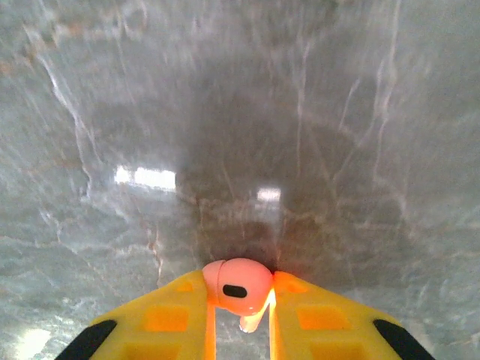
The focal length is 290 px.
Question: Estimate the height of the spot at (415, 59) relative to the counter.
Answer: 0.0 cm.

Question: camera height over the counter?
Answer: 6.0 cm.

